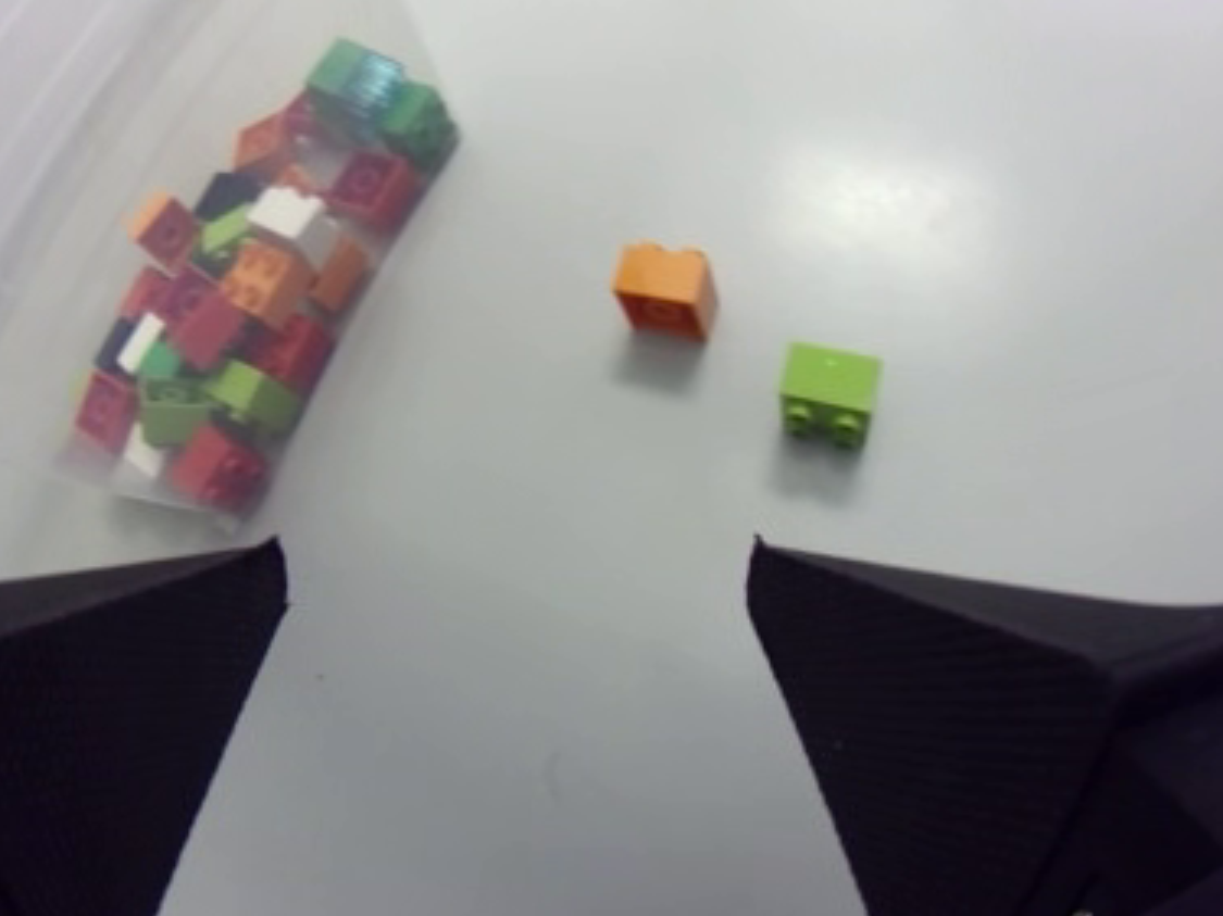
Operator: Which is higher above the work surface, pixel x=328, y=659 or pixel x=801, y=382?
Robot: pixel x=801, y=382
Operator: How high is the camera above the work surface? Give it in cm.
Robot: about 25.5 cm
